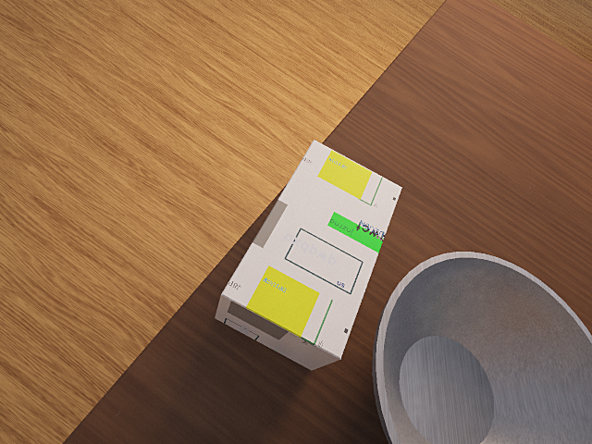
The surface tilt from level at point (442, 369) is 0 degrees.
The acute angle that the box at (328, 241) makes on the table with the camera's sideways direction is 65 degrees.
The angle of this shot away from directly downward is 32 degrees.
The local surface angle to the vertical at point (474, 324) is 44 degrees.
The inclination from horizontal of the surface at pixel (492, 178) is 0 degrees.
